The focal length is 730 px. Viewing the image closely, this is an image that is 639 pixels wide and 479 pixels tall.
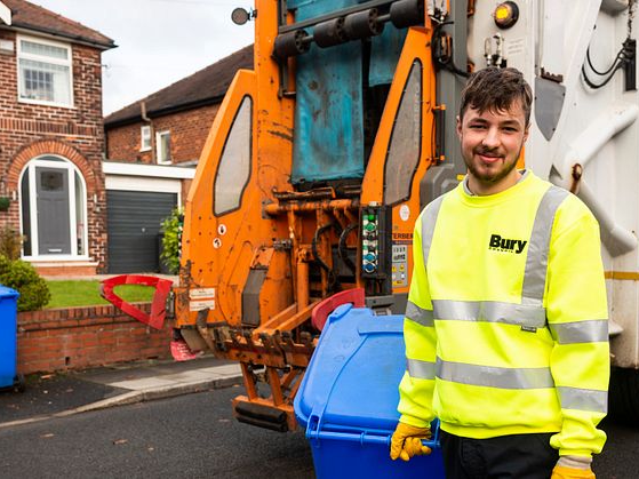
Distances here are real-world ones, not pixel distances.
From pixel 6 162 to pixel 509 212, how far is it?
1528 cm

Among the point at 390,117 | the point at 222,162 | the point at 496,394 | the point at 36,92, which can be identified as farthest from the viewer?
the point at 36,92

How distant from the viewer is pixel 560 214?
1.98 meters

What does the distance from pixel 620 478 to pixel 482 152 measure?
10.2 feet

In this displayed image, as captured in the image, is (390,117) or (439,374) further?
(390,117)

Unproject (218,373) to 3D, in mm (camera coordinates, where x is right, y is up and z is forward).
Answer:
(-1012, -1345, 7305)

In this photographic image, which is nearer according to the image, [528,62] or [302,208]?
[528,62]

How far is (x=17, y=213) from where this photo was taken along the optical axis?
15.6 m

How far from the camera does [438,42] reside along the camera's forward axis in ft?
13.8

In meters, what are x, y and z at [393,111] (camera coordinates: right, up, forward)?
(0.42, 0.73, 4.13)

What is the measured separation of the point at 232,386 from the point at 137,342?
1491mm

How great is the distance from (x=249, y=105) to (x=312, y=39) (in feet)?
2.06

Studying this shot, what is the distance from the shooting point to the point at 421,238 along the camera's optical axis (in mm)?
2260

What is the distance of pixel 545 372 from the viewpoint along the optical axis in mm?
1964

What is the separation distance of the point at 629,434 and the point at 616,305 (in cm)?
98

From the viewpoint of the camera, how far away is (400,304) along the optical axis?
4.15 m

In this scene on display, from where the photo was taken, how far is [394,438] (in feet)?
7.49

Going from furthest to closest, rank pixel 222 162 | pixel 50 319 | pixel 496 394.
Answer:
pixel 50 319 > pixel 222 162 > pixel 496 394

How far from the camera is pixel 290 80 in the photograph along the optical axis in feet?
17.5

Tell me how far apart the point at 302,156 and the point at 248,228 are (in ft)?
2.35

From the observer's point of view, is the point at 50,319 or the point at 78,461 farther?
the point at 50,319

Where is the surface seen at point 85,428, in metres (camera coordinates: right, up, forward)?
(-1.78, -1.43, 5.50)

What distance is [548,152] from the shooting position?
4235 mm
